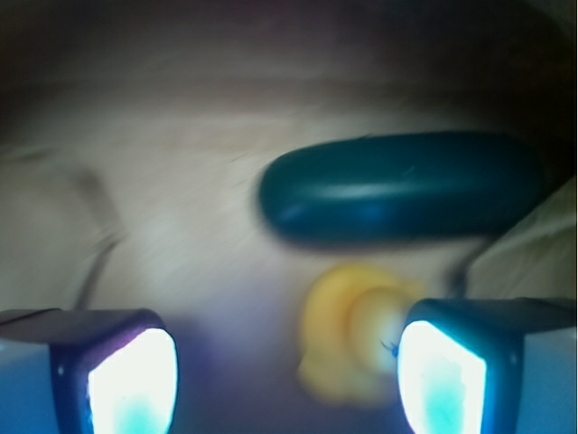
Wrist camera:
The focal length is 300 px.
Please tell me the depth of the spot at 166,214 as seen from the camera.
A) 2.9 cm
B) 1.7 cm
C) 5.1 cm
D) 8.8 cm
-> D)
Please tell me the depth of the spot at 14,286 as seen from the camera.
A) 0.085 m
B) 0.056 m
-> A)
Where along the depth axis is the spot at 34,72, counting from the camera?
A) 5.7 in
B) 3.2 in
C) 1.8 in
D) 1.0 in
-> B)
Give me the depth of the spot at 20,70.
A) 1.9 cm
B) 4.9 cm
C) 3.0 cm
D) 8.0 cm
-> D)
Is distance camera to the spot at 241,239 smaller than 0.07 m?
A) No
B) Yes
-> A)
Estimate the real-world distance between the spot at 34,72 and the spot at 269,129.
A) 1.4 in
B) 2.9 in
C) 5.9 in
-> B)
